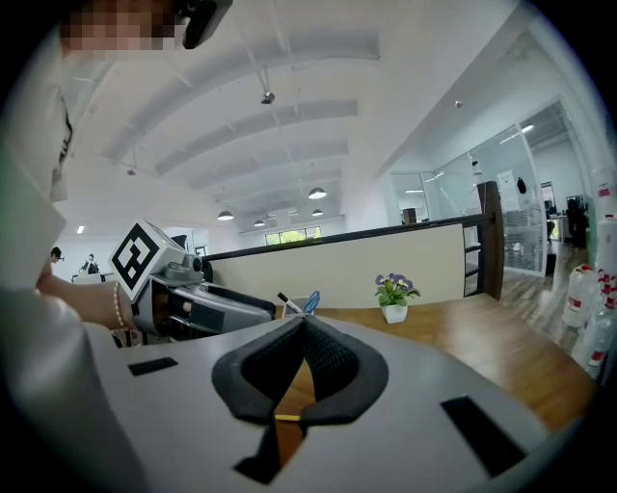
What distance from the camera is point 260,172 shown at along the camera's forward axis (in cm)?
414.7

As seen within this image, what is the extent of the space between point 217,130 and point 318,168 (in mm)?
3082

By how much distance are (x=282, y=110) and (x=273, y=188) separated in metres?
2.90

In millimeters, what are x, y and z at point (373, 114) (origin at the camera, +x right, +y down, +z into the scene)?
(1170, -2296, 1969)

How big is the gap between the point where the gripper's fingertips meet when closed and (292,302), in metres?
0.40

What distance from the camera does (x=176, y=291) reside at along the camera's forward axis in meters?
0.10

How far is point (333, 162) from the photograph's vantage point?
4216 millimetres

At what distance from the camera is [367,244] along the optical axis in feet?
2.17

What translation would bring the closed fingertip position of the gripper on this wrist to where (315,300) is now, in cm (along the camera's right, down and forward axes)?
(3.0, 12.8, 32.0)

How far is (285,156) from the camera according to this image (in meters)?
3.73

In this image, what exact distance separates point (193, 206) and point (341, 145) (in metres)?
5.11

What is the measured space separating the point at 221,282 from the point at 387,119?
2880 millimetres

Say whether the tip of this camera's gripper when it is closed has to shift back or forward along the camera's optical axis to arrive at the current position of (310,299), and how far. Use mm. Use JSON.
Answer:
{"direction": "forward", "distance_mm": 348}

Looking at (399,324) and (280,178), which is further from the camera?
(280,178)

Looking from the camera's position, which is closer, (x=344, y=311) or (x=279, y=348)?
(x=279, y=348)

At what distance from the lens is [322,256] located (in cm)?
67.4

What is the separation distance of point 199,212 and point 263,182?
2.53 metres

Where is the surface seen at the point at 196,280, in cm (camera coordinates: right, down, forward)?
(-14.0, 4.9, 15.3)

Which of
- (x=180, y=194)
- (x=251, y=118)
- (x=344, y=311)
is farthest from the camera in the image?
(x=180, y=194)

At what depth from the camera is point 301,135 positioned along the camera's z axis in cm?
307.6

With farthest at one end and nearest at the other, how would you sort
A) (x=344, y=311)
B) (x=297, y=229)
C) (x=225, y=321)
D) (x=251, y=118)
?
(x=297, y=229), (x=251, y=118), (x=344, y=311), (x=225, y=321)

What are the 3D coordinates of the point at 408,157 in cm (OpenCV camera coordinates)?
(250.9, -212.5, 291.8)

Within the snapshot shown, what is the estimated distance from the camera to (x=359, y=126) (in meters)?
2.69

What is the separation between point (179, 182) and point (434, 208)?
732.2 centimetres

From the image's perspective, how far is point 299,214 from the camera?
19.462 feet

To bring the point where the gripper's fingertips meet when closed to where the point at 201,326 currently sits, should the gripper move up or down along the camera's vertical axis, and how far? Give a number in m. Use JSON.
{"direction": "down", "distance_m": 0.026}

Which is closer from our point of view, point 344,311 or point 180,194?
point 344,311
